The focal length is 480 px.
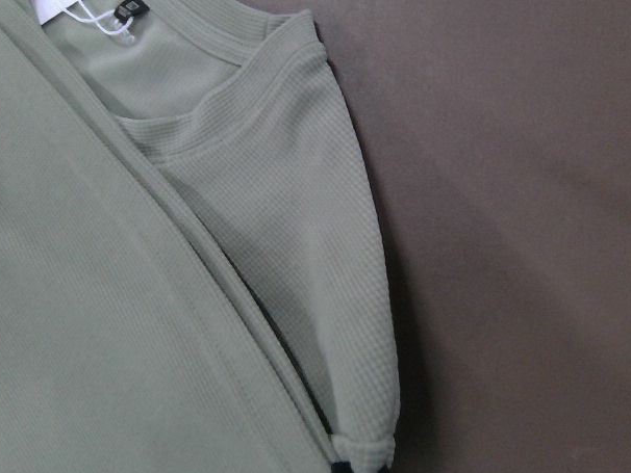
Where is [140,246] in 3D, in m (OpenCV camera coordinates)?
(-0.081, 0.005, 0.223)

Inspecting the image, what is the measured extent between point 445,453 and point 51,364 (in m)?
0.18

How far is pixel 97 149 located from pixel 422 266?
165 mm

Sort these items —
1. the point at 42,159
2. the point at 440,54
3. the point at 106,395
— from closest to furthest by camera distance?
the point at 440,54, the point at 106,395, the point at 42,159

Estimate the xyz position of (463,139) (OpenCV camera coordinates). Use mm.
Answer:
(56, -37, 181)

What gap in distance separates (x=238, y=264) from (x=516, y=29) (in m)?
0.14

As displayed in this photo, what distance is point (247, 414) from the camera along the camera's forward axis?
191 mm

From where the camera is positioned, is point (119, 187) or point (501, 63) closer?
point (501, 63)

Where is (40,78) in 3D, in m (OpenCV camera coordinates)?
(-0.142, -0.082, 0.249)

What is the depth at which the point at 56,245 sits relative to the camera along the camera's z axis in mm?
239

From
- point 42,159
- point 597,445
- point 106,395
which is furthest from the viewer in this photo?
point 42,159

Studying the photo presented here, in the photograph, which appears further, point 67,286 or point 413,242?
point 67,286

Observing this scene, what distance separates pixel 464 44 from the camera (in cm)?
18.4

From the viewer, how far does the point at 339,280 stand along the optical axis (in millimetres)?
175

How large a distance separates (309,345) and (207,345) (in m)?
0.04

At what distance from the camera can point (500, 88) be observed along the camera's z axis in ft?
0.59

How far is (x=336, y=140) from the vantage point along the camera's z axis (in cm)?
19.5

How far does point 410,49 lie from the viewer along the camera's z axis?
7.50 inches

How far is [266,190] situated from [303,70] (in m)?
0.05

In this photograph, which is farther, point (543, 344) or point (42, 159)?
point (42, 159)

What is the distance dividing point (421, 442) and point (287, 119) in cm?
13.8

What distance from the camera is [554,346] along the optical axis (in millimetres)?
167

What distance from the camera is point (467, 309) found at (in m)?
0.18
